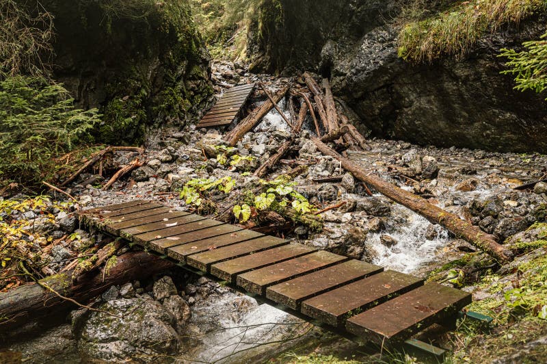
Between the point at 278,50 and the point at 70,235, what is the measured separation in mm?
14126

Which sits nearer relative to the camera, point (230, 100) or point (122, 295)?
point (122, 295)

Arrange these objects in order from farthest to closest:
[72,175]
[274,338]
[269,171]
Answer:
1. [269,171]
2. [72,175]
3. [274,338]

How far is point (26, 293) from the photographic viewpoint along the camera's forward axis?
11.5ft

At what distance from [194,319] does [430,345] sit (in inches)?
111

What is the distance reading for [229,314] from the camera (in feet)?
13.4

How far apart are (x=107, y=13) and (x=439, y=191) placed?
8.49 m

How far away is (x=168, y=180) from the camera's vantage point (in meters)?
7.01

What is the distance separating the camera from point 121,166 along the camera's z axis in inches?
291

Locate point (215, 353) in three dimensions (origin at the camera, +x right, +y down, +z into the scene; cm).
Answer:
(-56, 164, 334)

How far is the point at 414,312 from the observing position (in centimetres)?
208

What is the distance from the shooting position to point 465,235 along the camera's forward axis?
460 cm

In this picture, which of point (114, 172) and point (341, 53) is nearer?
point (114, 172)

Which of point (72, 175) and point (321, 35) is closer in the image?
point (72, 175)

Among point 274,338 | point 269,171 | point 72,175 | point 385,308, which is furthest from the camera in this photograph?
point 269,171

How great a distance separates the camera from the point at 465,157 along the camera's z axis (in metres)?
9.23

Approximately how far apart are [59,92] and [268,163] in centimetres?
445

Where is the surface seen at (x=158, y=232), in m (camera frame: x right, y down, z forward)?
(-1.31, 0.58, 3.97)

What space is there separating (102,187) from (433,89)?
8.85 m

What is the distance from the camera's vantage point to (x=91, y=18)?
8328 millimetres

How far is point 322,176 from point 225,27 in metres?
18.5

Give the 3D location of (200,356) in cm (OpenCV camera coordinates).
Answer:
(-69, 165, 331)

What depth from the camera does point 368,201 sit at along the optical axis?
6535 millimetres
